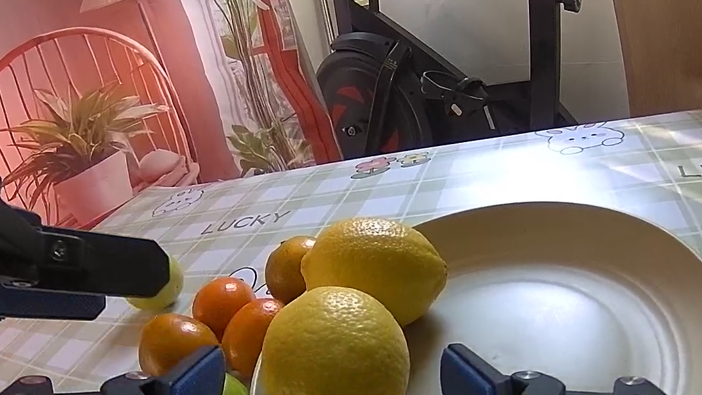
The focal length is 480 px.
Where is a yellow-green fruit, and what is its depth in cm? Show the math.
Position in the image: (381, 258)
Endpoints: (315, 240), (441, 290)
Size in pixels = √((441 − 315)² + (290 − 240)²) = 136 px
Actual size ≈ 6.1 cm
Distance = focal length × actual size ÷ size in pixels = 480 × 6.1 ÷ 136 = 21.5 cm
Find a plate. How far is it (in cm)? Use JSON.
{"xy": [587, 296], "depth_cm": 19.6}
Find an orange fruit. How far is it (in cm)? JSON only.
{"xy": [171, 336], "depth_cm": 22.0}
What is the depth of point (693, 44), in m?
0.380
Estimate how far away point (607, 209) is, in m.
0.206
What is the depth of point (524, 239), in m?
0.236
